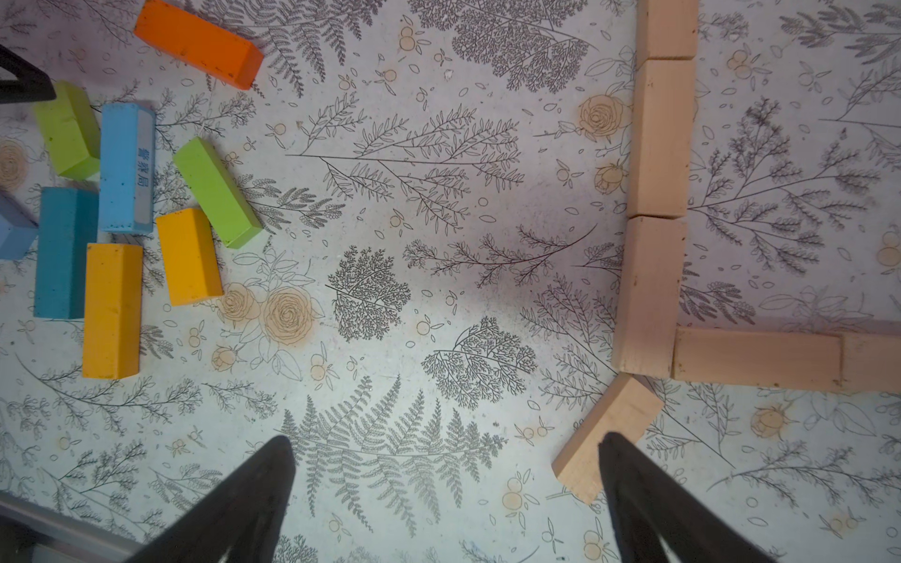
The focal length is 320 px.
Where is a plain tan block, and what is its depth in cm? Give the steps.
Pixel: (627, 409)
Edge pixels: (567, 488), (644, 386)
Span in pixels = √((644 - 567)² + (488 - 386)²) = 128 px
Physical span ≈ 7.5 cm
Depth = focal length · physical span / span in pixels = 320 · 7.5 / 128 = 18.8 cm
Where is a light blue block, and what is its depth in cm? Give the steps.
Pixel: (129, 122)
Edge pixels: (125, 232), (128, 103)
Span in pixels = √((128 - 125)² + (232 - 103)²) = 129 px
Physical span ≈ 8.9 cm
Depth = focal length · physical span / span in pixels = 320 · 8.9 / 129 = 22.1 cm
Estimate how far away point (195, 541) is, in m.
0.06
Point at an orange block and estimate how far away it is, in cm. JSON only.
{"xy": [170, 30], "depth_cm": 22.8}
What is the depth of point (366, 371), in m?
0.22
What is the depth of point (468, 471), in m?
0.22
